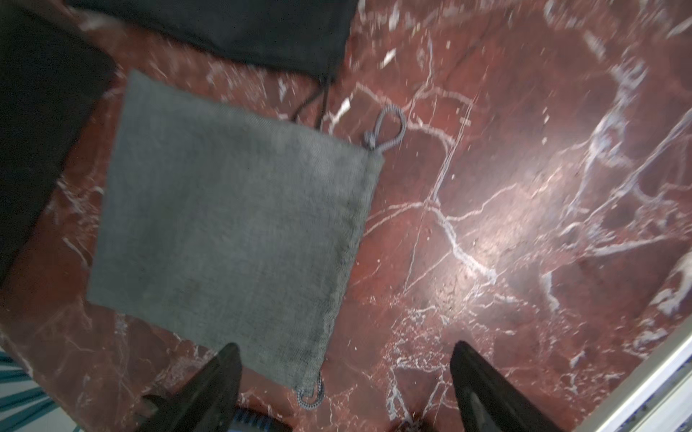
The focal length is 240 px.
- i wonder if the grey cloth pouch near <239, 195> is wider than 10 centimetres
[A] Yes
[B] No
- [A]
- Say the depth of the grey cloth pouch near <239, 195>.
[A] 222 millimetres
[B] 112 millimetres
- [A]
